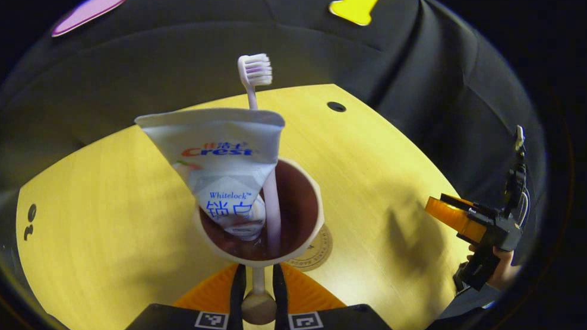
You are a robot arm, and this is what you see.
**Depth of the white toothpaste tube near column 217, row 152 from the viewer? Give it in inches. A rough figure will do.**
3 inches

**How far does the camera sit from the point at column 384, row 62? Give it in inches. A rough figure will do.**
20 inches

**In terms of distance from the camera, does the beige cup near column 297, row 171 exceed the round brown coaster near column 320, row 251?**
No

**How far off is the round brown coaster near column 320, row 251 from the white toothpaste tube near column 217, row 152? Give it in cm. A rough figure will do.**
22 centimetres

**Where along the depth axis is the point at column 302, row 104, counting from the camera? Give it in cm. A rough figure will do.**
46 centimetres

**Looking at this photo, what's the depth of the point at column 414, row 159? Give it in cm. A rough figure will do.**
41 centimetres

